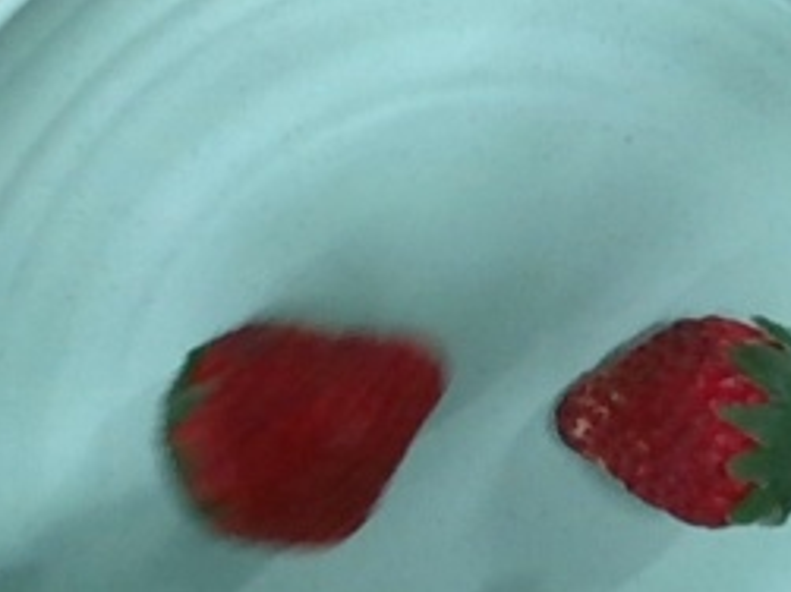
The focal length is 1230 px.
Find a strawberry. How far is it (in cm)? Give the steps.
Location: (698, 414)
Opposite edges: (690, 319), (690, 521)
Size in pixels = 521 - 319 = 202 px
Real size ≈ 2.8 cm
Depth = focal length · real size / size in pixels = 1230 · 2.8 / 202 = 17.0 cm
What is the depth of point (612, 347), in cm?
18.5
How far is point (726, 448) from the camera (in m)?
0.16
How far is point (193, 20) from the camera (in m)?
0.16
